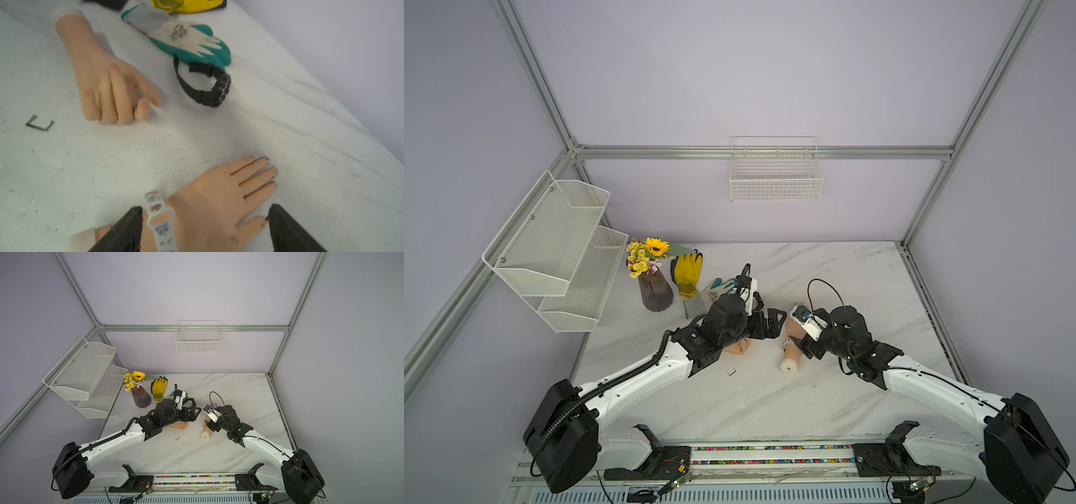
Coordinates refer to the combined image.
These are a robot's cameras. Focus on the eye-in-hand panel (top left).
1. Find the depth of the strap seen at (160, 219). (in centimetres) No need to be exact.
13 cm
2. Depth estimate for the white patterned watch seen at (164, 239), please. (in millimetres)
133 mm
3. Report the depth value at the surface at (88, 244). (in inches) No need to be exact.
6 in
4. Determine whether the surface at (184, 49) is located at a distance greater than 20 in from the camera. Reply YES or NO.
NO
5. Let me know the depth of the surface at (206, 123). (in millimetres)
281 mm
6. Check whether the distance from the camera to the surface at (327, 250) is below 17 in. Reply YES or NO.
YES
